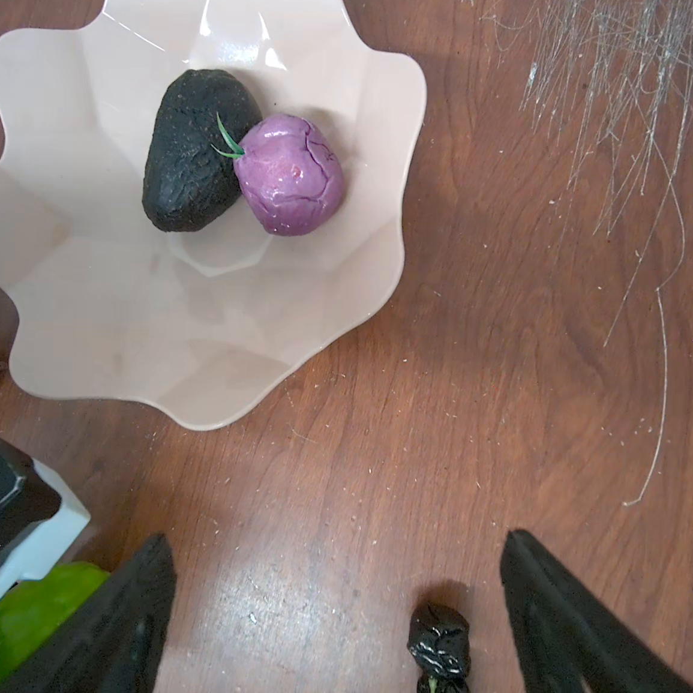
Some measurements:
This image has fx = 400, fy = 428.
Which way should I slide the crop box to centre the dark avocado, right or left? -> Left.
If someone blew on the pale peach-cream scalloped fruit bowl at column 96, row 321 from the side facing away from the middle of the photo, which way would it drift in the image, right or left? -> Right.
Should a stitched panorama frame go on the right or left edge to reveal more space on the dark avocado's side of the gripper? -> Left.
